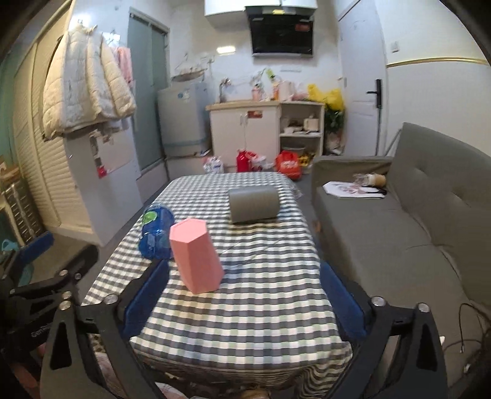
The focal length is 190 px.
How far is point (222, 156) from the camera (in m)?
2.014
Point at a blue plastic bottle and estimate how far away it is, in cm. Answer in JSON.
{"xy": [154, 245], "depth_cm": 28.2}
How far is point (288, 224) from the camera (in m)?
0.380
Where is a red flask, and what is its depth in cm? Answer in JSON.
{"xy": [242, 160], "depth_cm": 164.7}
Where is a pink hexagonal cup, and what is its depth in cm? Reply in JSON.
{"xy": [196, 258], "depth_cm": 22.1}
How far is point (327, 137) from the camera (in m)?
1.991
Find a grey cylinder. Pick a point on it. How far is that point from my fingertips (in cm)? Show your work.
Where the fingertips would meet: at (246, 258), depth ≈ 12.9 cm
Grey cylinder: at (254, 203), depth ≈ 36.9 cm
Forward = object depth - fingertip depth = 36.9 - 12.9 = 24.0 cm
Right of the fingertips ≈ 1.7 cm
Down from the fingertips ≈ -4.2 cm
Straight-line distance = √(forward² + right² + down²) = √(24.0² + 1.7² + (-4.2)²) = 24.4 cm
